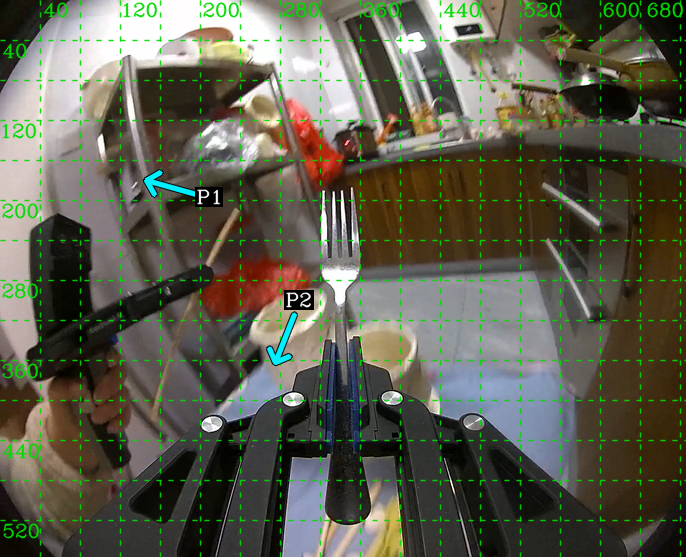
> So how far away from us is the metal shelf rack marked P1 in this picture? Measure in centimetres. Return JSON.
{"estimate_cm": 40.9}
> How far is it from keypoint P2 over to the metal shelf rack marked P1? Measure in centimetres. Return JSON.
{"estimate_cm": 48.5}
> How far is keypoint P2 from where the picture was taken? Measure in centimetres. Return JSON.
{"estimate_cm": 23.9}
